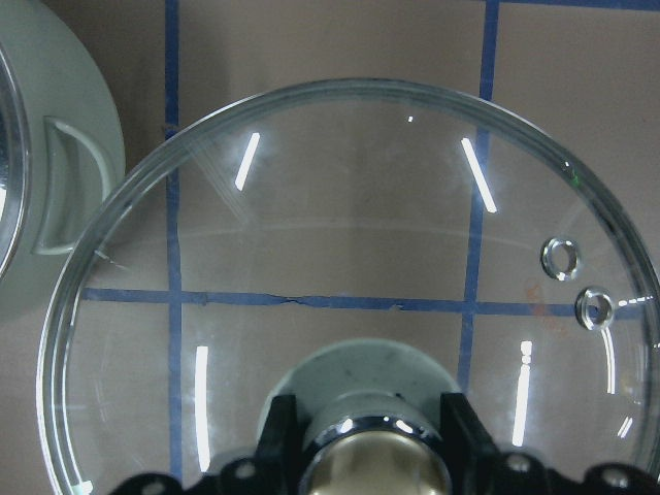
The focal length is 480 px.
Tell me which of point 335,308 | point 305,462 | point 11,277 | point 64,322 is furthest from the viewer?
point 335,308

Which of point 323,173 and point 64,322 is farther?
point 323,173

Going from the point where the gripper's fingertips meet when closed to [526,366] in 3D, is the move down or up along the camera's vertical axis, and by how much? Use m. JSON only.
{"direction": "down", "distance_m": 0.037}

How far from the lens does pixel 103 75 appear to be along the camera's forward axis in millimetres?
356

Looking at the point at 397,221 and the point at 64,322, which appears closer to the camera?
the point at 64,322

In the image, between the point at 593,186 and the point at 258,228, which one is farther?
the point at 258,228

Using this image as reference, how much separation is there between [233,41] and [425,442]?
321 millimetres

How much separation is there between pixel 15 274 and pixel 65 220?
3.8 centimetres

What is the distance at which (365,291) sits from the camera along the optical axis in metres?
0.388

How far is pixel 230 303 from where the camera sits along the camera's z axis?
0.383 m

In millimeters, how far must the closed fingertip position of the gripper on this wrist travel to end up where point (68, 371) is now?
118

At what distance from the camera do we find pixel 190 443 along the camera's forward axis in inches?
14.59

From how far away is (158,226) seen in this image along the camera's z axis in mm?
367

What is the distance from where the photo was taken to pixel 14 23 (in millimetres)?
245

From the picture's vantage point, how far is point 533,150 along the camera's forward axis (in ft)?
0.642

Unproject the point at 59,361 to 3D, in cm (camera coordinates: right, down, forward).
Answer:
(-10.5, 4.4, 18.4)

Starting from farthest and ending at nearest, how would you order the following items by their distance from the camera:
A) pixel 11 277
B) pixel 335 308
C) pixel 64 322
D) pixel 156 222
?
pixel 335 308 > pixel 156 222 > pixel 11 277 > pixel 64 322

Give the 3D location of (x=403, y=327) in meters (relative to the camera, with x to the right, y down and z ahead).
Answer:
(0.058, 0.065, 0.392)

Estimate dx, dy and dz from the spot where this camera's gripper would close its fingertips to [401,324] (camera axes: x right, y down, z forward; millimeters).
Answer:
(45, 5, 231)

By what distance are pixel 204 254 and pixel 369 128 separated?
0.539 ft

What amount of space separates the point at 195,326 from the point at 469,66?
0.953ft

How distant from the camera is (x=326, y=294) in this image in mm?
389

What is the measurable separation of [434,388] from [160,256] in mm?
286

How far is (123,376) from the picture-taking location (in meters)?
0.365

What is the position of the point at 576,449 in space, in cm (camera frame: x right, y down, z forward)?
(18.4, 15.1, 35.9)

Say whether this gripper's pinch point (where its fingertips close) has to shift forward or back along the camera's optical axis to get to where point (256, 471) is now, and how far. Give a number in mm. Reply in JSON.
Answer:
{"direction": "back", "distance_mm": 51}

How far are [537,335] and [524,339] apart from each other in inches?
0.42
